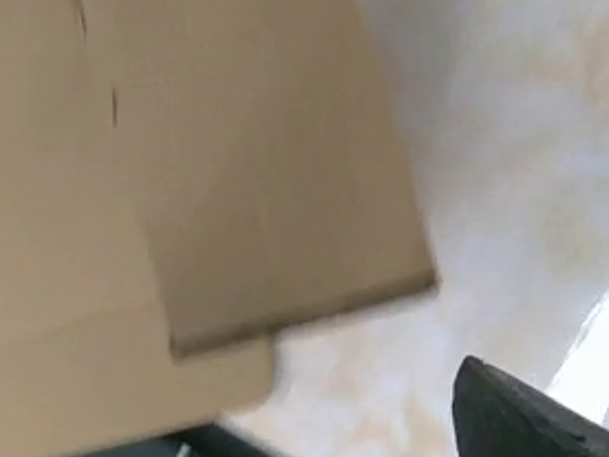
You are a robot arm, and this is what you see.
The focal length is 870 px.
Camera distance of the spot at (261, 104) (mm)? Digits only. 187
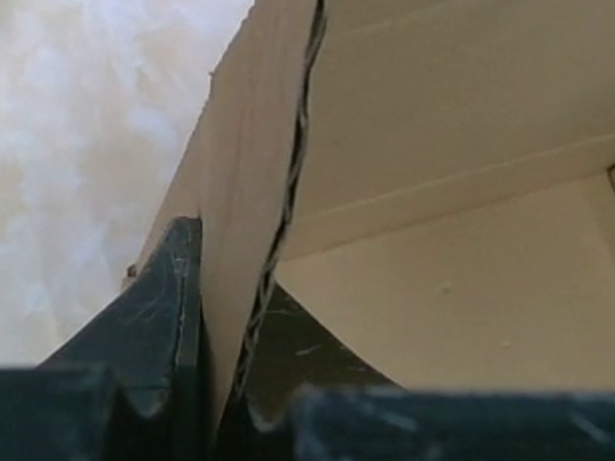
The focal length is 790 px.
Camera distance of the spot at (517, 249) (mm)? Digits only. 387
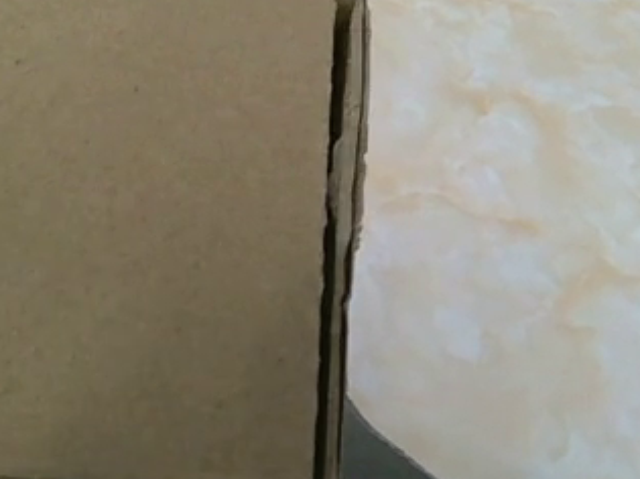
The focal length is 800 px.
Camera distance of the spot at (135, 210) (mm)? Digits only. 82
